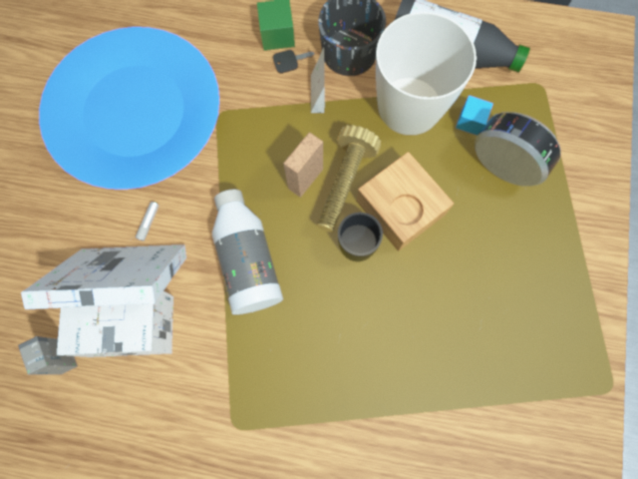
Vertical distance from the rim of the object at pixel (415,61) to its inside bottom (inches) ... 4.0
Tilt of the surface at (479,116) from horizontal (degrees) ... 1
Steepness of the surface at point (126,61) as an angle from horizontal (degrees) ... 20
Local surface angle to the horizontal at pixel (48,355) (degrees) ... 89
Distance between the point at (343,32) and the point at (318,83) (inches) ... 4.0
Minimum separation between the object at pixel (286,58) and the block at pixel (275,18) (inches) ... 0.2
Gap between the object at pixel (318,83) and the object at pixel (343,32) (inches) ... 0.3
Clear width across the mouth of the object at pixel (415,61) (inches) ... 3.8
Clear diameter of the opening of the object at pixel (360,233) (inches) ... 1.7
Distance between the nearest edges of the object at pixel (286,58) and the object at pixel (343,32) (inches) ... 0.4
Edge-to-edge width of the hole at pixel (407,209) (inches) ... 1.4
